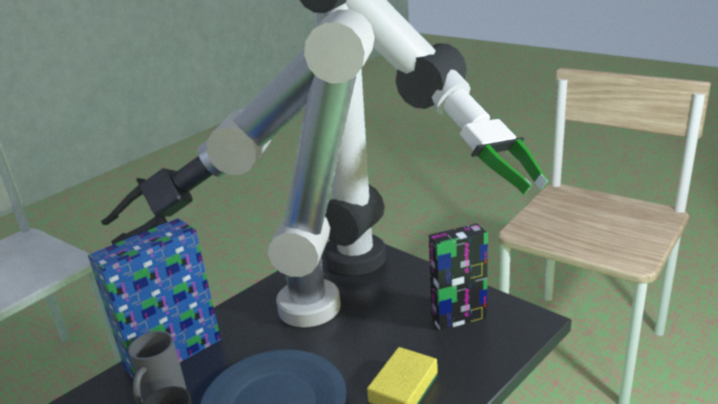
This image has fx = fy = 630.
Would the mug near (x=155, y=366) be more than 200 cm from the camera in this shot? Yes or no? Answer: No.
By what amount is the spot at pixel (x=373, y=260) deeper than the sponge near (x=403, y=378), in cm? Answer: 32.4
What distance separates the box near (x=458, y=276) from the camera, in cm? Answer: 109.1
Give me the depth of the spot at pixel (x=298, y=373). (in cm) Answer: 105.3
